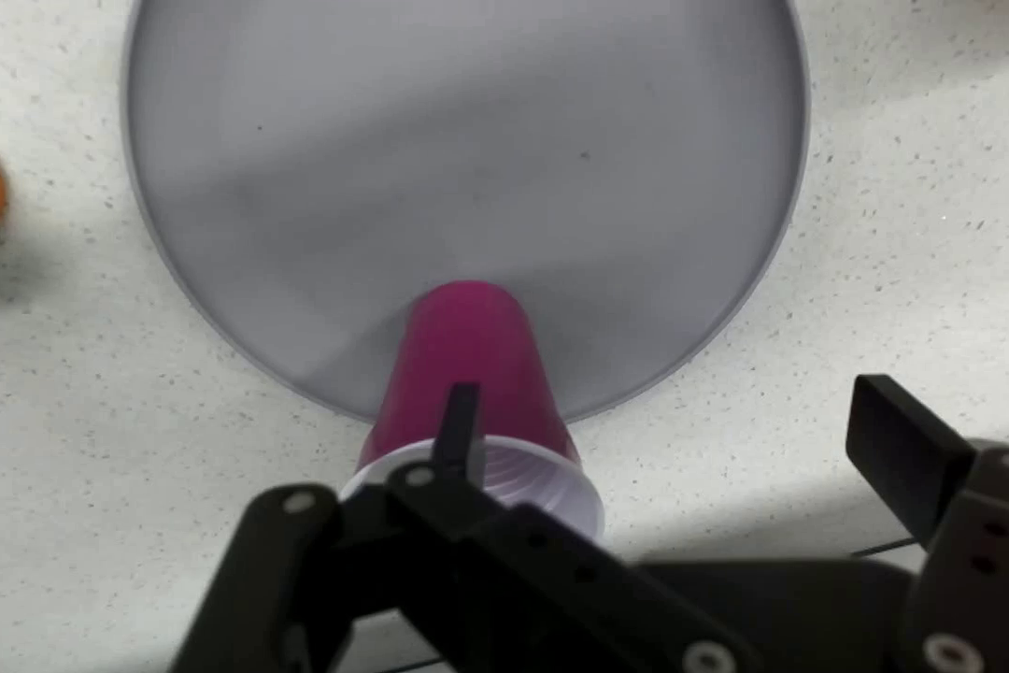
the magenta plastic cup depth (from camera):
27.0 centimeters
